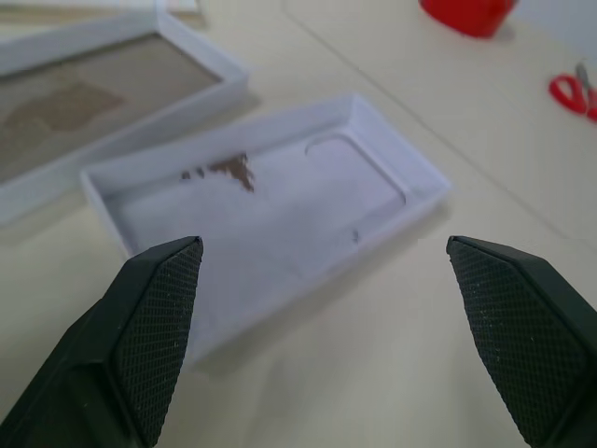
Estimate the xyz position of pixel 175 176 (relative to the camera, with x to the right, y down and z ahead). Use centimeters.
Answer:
(-6.7, -2.6, 20.9)

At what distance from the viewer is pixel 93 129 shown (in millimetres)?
213

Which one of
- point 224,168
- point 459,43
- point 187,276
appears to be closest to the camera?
point 187,276

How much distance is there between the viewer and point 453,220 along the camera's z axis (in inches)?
10.08

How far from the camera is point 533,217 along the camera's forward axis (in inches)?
11.24

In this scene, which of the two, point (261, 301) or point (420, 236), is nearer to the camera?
point (261, 301)

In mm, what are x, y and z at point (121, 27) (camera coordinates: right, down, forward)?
(-128, -147, 273)

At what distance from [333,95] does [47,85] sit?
204 mm

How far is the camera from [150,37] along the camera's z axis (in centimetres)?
28.4

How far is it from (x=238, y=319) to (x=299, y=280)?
0.04 m

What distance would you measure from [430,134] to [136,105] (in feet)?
0.76

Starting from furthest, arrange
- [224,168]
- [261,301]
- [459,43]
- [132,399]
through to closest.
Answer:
[459,43]
[224,168]
[261,301]
[132,399]

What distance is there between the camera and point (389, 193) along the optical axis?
25.1 cm

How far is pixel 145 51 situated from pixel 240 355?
0.761 feet

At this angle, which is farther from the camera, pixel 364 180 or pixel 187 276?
pixel 364 180

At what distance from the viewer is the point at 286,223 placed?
0.21 metres

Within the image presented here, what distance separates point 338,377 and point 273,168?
0.423 ft

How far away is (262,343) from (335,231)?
81mm

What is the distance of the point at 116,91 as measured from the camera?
23.7cm

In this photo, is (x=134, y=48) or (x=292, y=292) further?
(x=134, y=48)

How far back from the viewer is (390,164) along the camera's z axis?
27.1 centimetres

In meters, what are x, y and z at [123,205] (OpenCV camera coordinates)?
(-0.088, -0.009, 0.190)

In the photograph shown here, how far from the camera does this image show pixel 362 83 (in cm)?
33.3
